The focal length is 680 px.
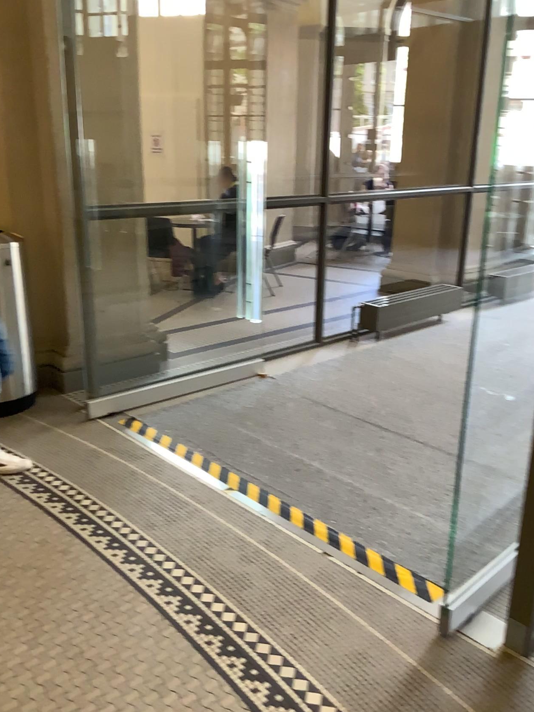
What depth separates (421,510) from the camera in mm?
2986

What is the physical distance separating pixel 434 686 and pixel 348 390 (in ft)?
8.36

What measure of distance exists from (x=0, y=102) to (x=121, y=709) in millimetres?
3470

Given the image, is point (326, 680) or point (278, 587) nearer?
point (326, 680)

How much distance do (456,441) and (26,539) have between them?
7.37 ft

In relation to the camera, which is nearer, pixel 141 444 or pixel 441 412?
pixel 141 444

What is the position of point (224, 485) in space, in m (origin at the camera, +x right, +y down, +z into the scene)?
(-0.20, 0.60, 3.17)

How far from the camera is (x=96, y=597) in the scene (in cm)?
239

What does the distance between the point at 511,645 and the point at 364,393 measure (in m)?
2.35

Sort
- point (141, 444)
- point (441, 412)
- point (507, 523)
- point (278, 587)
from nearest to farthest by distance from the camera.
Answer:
1. point (278, 587)
2. point (507, 523)
3. point (141, 444)
4. point (441, 412)

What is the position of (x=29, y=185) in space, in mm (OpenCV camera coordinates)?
(-1446, -1036, 4152)

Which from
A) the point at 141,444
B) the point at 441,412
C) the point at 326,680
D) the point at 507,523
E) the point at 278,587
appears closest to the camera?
the point at 326,680

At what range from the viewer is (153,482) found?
3209 millimetres

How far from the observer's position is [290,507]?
9.78 ft

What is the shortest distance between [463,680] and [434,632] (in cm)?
20

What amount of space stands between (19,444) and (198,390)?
1.26 metres

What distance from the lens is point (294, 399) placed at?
428 centimetres

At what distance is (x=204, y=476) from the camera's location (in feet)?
10.7

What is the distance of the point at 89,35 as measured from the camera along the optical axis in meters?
3.95

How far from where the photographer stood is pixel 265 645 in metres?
2.16

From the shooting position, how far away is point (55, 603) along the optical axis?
7.70ft

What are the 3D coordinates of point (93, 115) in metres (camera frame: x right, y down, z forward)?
(-1.04, -1.44, 4.09)
